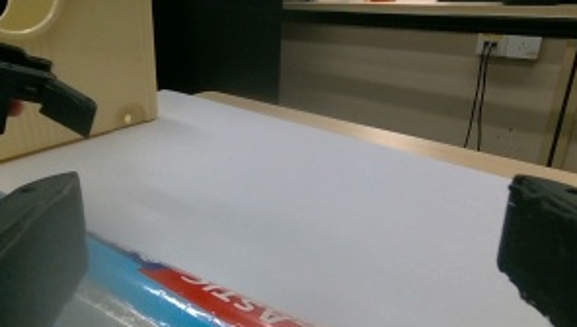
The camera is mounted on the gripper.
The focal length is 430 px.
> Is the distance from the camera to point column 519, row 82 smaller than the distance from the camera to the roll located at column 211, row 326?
no
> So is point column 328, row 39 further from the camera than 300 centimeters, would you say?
no
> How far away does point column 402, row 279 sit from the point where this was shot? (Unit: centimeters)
27.7
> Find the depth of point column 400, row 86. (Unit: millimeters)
1617
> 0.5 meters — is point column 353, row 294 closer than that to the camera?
yes
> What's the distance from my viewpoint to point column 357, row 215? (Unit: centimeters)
35.0
